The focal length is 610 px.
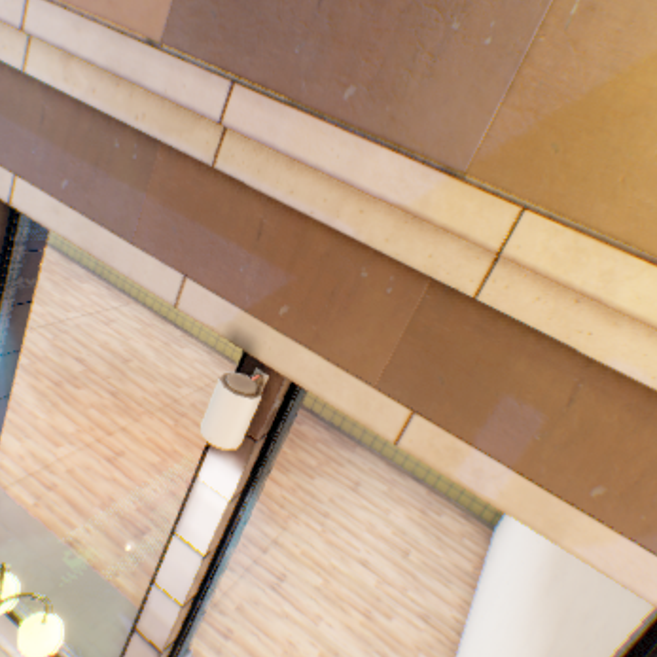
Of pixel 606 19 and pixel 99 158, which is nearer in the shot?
pixel 606 19

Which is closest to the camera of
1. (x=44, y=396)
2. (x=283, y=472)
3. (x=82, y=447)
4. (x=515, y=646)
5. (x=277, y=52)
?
(x=277, y=52)

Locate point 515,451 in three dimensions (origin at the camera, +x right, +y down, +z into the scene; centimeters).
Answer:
(101, 68, 351)

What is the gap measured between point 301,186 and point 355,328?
90cm

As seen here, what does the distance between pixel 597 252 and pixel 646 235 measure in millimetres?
202

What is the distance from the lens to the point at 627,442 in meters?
3.29

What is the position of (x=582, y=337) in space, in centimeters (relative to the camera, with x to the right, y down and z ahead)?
(122, 4, 315)

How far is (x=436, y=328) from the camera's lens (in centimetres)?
353

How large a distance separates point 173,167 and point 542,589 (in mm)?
5230

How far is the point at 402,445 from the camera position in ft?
12.3

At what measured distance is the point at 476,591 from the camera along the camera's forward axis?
9358mm

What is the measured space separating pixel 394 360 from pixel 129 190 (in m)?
2.19

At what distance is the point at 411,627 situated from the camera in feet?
28.0

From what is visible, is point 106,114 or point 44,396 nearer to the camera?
point 106,114

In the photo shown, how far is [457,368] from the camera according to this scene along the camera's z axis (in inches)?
139

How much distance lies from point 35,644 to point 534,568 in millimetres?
5160

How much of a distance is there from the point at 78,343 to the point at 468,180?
9753mm

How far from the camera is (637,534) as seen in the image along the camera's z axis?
133 inches

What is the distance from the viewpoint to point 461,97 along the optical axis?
3034 millimetres

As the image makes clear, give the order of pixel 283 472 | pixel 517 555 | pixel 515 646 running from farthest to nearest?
pixel 283 472, pixel 517 555, pixel 515 646

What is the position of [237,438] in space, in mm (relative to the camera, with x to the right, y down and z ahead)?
(-598, 701, 3835)

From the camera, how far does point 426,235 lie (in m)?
3.32

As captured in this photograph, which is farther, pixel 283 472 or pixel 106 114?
pixel 283 472
